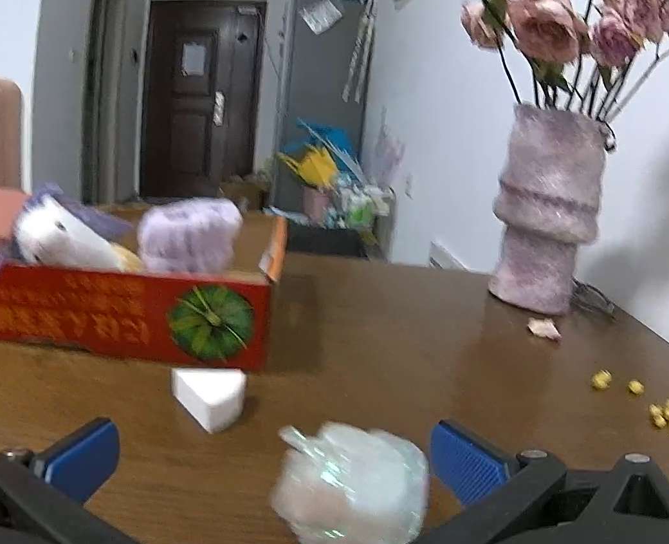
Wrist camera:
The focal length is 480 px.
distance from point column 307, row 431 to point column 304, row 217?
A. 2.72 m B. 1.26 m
A. 2.72 m
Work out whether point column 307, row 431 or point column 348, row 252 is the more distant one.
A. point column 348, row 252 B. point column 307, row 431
A. point column 348, row 252
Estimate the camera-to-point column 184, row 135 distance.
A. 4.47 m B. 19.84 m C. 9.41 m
A. 4.47 m
